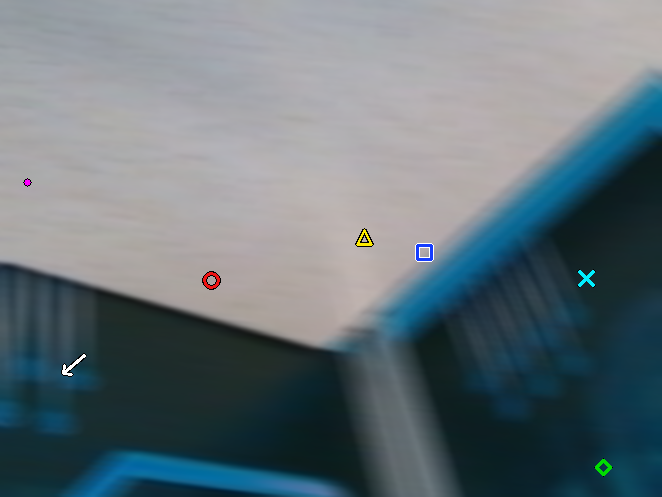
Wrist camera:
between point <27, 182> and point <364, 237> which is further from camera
Point <364, 237>
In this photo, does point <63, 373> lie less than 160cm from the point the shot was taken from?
Yes
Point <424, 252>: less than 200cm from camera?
Yes
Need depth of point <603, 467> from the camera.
About 77.0cm
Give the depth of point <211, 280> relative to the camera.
About 82.4cm
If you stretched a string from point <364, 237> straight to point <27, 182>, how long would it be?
About 27.8cm
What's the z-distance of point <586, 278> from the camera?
About 82.9cm
